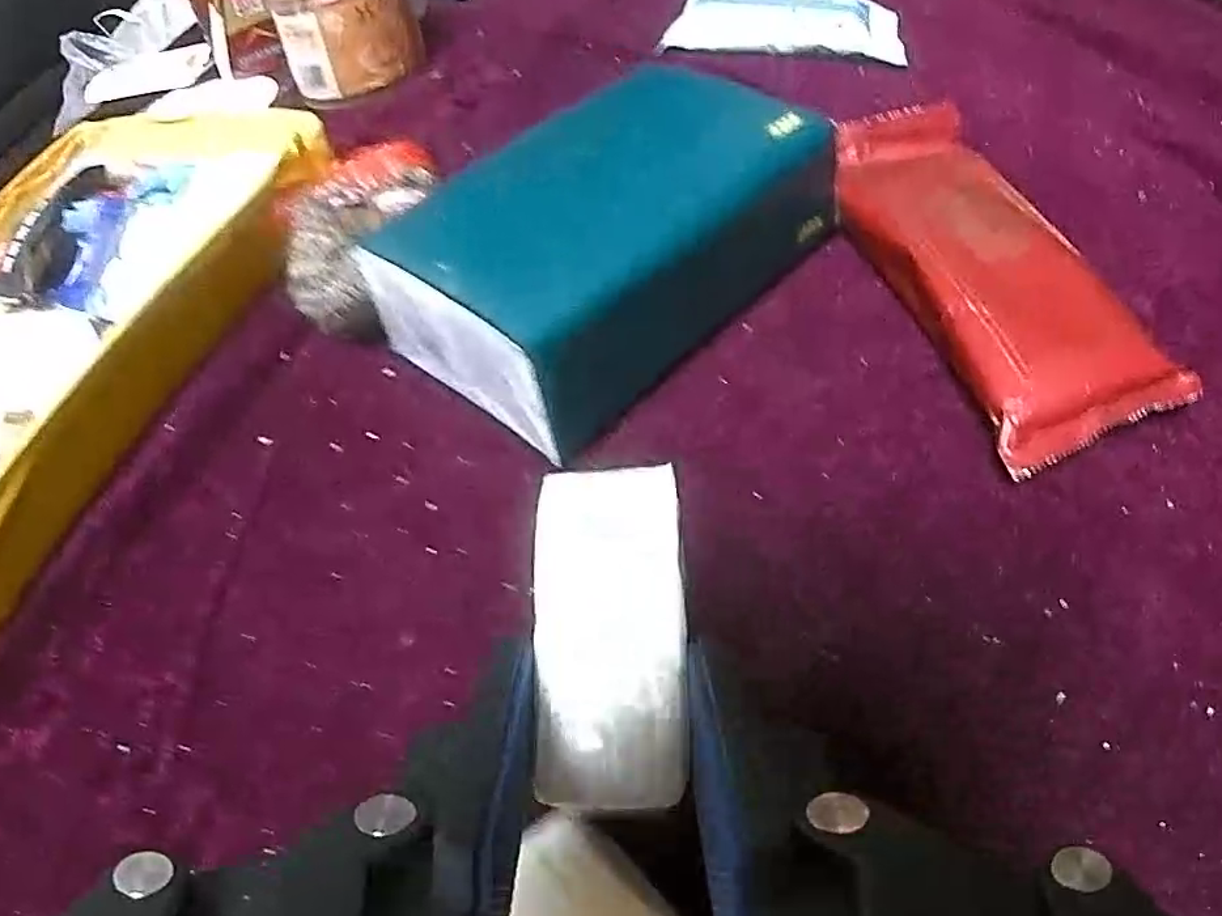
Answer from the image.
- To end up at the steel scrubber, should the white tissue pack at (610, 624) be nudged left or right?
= left
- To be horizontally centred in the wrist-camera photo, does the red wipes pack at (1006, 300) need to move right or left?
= left
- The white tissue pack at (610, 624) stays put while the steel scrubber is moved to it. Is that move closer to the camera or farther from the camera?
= closer
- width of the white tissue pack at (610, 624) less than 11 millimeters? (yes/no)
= No.
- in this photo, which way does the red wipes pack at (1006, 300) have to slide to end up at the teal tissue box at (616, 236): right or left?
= left
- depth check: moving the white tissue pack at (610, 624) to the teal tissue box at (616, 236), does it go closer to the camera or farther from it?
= farther
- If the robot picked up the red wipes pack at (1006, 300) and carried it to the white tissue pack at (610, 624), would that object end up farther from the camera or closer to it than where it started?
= closer
